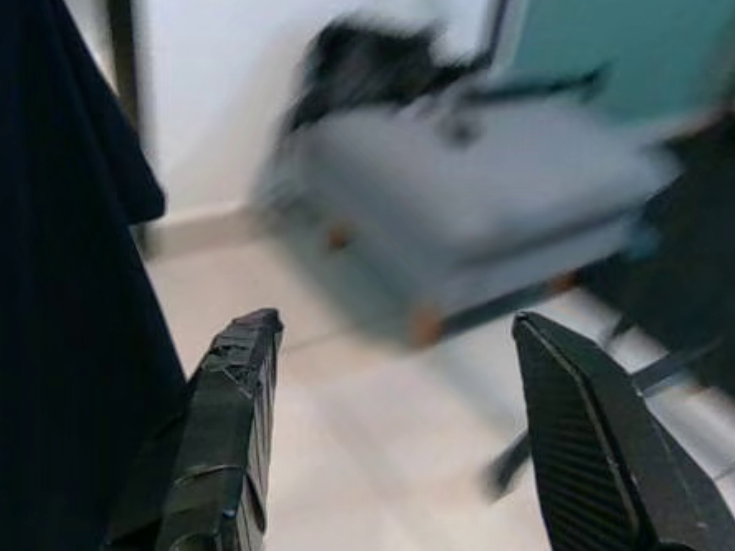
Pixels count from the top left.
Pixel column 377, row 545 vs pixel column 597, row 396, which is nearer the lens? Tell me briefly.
Pixel column 597, row 396, I think.
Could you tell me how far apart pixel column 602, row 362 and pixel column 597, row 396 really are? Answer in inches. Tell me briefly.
My estimate is 0.5 inches.
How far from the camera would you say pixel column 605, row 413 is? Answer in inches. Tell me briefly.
About 3.1 inches from the camera.
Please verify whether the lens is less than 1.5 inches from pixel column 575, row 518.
no
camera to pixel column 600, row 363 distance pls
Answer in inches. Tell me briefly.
About 3.7 inches.
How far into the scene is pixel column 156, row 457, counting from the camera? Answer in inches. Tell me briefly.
I'd say 2.8 inches.
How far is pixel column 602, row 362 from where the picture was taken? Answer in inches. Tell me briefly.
Somewhere near 3.7 inches.
